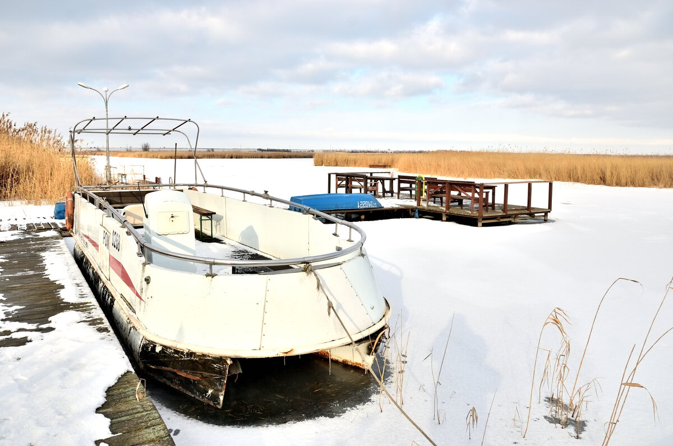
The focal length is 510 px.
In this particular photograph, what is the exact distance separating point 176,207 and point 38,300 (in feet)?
6.75

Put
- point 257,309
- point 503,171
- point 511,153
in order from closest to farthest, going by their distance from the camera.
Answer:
point 257,309
point 503,171
point 511,153

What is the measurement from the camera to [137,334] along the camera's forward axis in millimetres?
4434

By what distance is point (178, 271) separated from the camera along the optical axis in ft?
13.0

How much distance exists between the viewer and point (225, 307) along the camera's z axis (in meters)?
3.81

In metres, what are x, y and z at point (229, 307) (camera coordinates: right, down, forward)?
(-0.80, 0.63, 3.81)

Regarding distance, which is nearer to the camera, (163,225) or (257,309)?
(257,309)

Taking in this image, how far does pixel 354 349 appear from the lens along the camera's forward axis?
429 centimetres

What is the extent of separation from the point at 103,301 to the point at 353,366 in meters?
3.29

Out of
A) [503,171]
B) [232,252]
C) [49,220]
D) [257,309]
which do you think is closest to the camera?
[257,309]

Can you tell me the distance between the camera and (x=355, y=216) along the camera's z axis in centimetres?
1376

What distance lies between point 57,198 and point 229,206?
416 inches

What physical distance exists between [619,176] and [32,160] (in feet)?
77.6

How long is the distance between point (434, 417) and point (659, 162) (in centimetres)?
2681

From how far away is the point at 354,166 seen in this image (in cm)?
3681

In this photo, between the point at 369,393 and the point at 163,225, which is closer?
the point at 369,393

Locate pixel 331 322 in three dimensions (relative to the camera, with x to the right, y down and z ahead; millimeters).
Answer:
(-41, 776, 3975)

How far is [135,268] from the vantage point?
4.46m

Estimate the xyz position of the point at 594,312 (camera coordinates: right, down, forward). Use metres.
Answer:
(3.05, 1.06, 6.04)

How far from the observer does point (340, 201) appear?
13.1 metres

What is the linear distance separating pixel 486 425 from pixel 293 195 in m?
15.1

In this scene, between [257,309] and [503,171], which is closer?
[257,309]

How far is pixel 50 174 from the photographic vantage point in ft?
52.0
